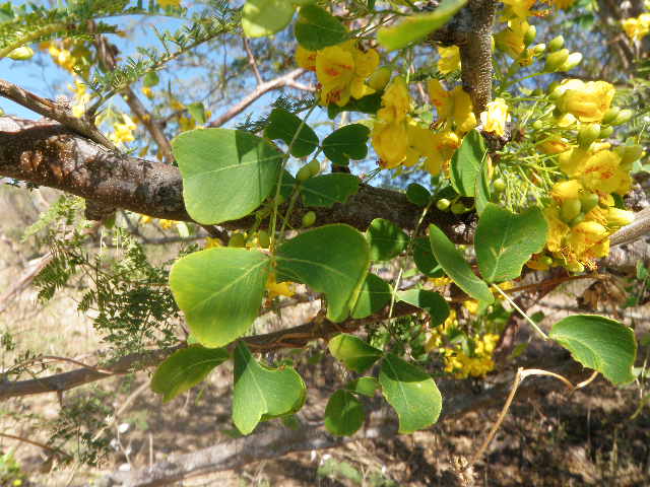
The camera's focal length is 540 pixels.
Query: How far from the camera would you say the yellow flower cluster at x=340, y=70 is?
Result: 18 cm
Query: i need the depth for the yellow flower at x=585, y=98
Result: 19 cm
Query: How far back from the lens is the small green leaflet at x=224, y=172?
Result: 17 cm
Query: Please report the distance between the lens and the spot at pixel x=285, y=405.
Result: 17 cm
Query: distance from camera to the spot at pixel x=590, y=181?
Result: 19 cm
